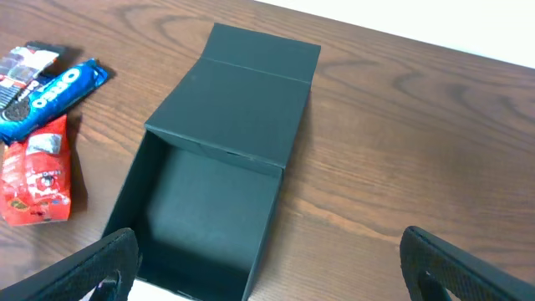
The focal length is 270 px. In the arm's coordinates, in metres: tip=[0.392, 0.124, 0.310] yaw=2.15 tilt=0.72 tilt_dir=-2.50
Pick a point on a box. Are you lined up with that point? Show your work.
Box: pixel (197, 200)
Going straight down, the gripper lands at: (277, 235)
Gap right in the picture ≈ -0.124 m
Gap up in the picture ≈ 0.052 m
Picture right, in the arm's axes = (cos(yaw), sin(yaw)) = (cos(2.15), sin(2.15)) = (-0.547, 0.837)
Picture up, in the arm's axes = (-sin(yaw), cos(yaw)) = (-0.837, -0.547)
Move = gap right * picture right + gap up * picture up = -0.124 * (-0.547, 0.837) + 0.052 * (-0.837, -0.547) = (0.024, -0.132) m
New position = tip + move = (0.392, 0.124) + (0.024, -0.132) = (0.416, -0.008) m
Distance to move = sqrt(0.024^2 + (-0.132)^2) = 0.134 m
Lined up (within 0.02 m)? 0.134 >= 0.02, so no
